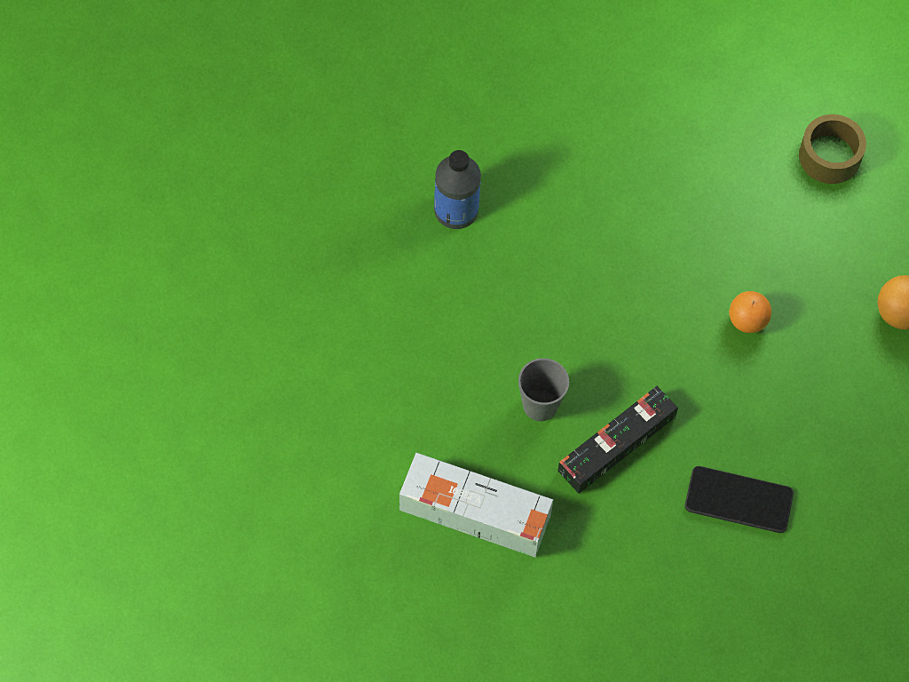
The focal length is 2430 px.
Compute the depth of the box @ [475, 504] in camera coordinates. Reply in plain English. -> I'd estimate 11.4 feet.
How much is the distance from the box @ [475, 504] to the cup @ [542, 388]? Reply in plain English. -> 0.8 feet
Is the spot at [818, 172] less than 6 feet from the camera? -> no
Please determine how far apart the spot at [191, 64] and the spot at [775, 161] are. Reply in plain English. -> 3.1 feet or so.
